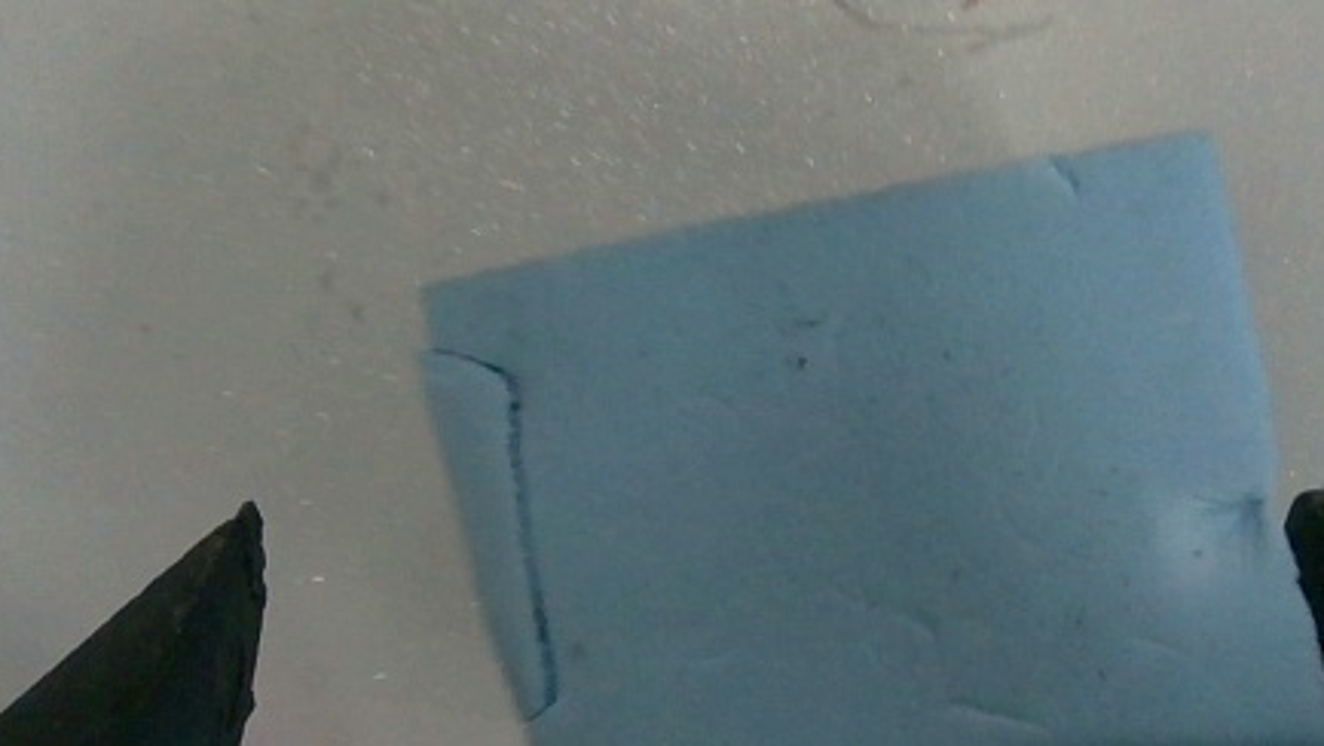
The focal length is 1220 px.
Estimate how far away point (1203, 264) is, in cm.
8.5
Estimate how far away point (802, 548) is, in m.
0.086
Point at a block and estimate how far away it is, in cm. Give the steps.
Location: (885, 582)
Endpoints: (517, 706), (1285, 552)
Apparent size = √((1285 - 517)² + (706 - 552)²) = 783 px
Physical size ≈ 5.5 cm
Depth = focal length × physical size / apparent size = 1220 × 5.5 / 783 = 8.6 cm
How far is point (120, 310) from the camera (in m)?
0.165
